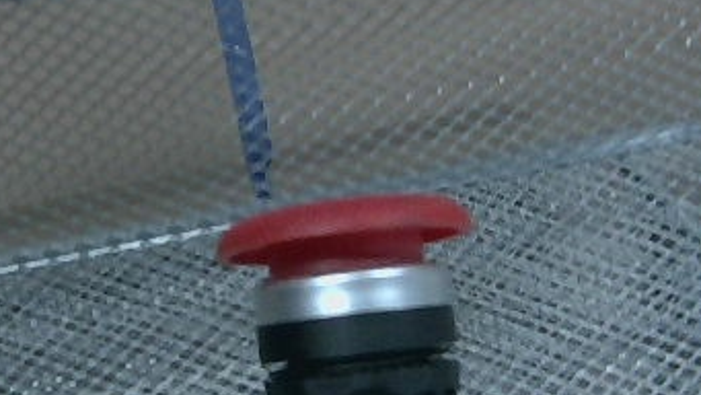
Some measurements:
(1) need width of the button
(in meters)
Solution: 0.012
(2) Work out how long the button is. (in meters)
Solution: 0.044
